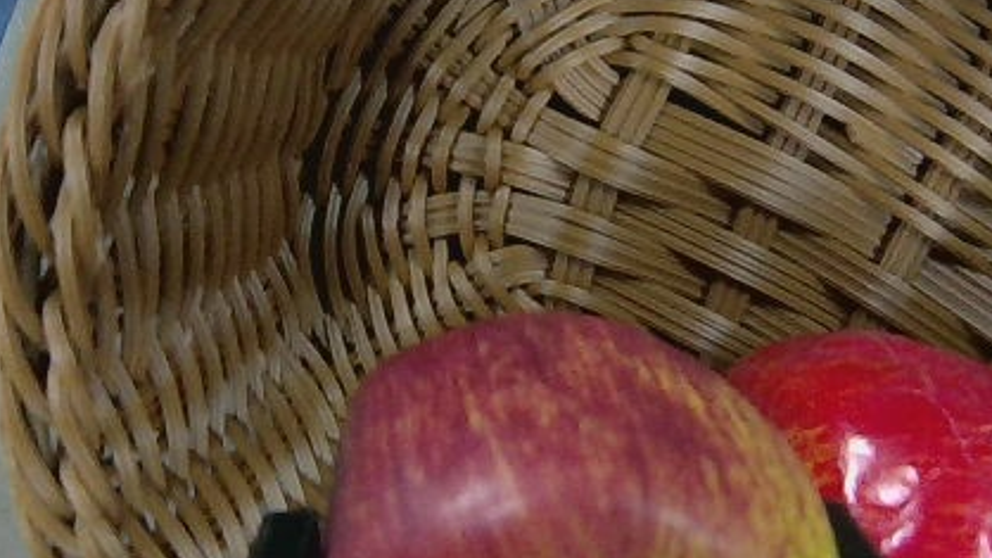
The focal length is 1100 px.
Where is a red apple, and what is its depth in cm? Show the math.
Pixel: (568, 518)
Edges: (331, 522), (827, 522)
Span in the image = 827 - 331 = 496 px
Real span ≈ 6.0 cm
Distance from the camera = focal length · real span / span in the image = 1100 · 6.0 / 496 = 13.3 cm
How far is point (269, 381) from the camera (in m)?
0.204
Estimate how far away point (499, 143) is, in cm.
21.0
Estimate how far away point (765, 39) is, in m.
0.212
